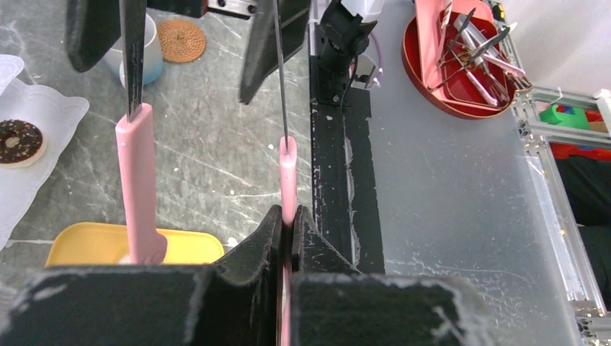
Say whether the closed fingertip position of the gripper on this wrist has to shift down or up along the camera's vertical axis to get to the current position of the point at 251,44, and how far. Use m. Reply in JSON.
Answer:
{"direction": "up", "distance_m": 0.079}

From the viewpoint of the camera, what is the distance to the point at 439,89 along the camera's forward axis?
67.5 cm

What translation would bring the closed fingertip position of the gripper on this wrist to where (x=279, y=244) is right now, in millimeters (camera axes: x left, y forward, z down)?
(1, -55, 4)

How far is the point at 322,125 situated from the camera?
1.931 ft

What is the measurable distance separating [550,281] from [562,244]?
0.093 metres

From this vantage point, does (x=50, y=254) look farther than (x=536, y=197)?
No

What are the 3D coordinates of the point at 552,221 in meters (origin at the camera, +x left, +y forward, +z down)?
(-0.523, 0.648, 0.098)

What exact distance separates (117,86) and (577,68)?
1.827 metres

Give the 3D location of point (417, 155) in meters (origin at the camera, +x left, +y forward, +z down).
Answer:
(-0.225, 0.619, -0.039)

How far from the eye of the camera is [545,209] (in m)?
0.654

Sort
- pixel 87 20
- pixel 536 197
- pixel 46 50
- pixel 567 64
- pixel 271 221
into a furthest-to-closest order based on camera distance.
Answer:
pixel 567 64
pixel 536 197
pixel 46 50
pixel 87 20
pixel 271 221

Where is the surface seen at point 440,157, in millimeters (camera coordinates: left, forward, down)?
(-277, 632, -36)

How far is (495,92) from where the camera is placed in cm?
70.7

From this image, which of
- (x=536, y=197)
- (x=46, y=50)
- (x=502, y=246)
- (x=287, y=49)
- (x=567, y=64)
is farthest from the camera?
(x=567, y=64)

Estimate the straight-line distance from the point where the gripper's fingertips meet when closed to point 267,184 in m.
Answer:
0.377

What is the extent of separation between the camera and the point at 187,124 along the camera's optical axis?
0.525m

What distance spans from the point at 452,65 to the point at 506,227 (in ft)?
1.220

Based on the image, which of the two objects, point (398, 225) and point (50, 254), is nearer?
point (50, 254)

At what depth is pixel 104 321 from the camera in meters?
0.031

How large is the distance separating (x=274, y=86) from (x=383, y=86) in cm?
23.6

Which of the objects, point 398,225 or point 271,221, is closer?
point 271,221

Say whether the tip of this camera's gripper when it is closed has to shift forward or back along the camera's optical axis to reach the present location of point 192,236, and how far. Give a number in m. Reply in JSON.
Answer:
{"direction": "forward", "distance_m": 0.309}

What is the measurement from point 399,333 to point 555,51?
1801 mm

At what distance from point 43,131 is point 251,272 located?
1.743 feet

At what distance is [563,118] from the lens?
0.766 metres

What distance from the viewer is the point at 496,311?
0.540 meters

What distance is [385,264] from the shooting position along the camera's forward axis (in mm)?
518
